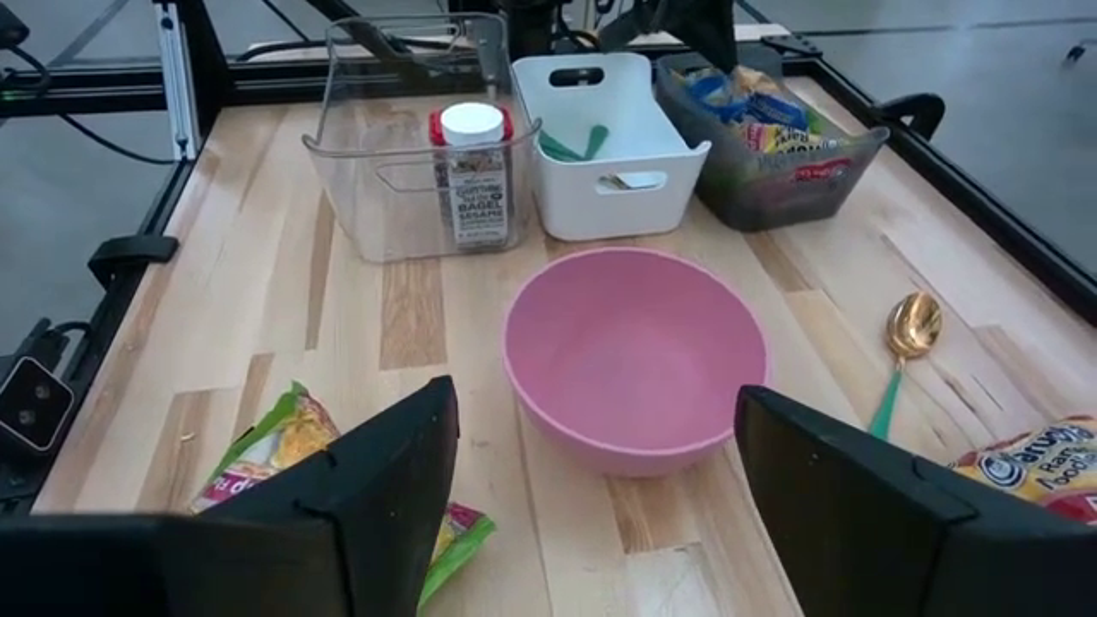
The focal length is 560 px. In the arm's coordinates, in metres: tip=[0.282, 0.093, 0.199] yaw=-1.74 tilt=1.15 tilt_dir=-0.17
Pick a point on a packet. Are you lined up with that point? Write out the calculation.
Packet: at (1037, 465)
Where the gripper would land, going straight down: below the picture
Offset right in the picture: about 0.259 m
Offset up in the picture: about 0.093 m
Picture right, in the arm's axes = (cos(yaw), sin(yaw)) = (cos(-1.74), sin(-1.74)) = (-0.168, -0.986)
Picture up, in the arm's axes = (-sin(yaw), cos(yaw)) = (0.986, -0.168)
Move = offset right * picture right + offset up * picture up = 0.259 * (-0.168, -0.986) + 0.093 * (0.986, -0.168) = (0.048, -0.271) m
Target = tip + move = (0.282, 0.093) + (0.048, -0.271) = (0.330, -0.178) m
Distance to move = sqrt(0.048^2 + (-0.271)^2) = 0.275 m
Lined up (within 0.02 m)? 0.275 >= 0.02, so no
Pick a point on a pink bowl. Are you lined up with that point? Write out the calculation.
Pink bowl: at (635, 345)
Where the gripper would land, going straight down: below the picture
Offset right in the picture: about 0.048 m
Offset up in the picture: about 0.185 m
Picture right, in the arm's axes = (cos(yaw), sin(yaw)) = (cos(-1.74), sin(-1.74)) = (-0.168, -0.986)
Picture up, in the arm's axes = (-sin(yaw), cos(yaw)) = (0.986, -0.168)
Move = offset right * picture right + offset up * picture up = 0.048 * (-0.168, -0.986) + 0.185 * (0.986, -0.168) = (0.174, -0.078) m
Target = tip + move = (0.282, 0.093) + (0.174, -0.078) = (0.456, 0.015) m
Distance to move = sqrt(0.174^2 + (-0.078)^2) = 0.191 m
Lined up (within 0.02 m)? 0.191 >= 0.02, so no
